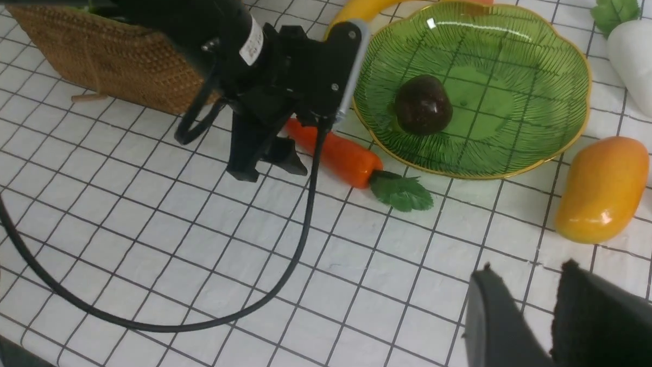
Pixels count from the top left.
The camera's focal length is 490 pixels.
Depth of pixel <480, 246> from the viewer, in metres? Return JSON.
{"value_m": 0.473}
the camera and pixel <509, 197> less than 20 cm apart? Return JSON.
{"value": false}
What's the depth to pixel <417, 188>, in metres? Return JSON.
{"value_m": 0.483}
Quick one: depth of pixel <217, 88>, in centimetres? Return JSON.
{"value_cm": 36.5}
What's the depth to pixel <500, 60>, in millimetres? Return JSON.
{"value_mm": 585}
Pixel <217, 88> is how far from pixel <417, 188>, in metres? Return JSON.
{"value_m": 0.220}
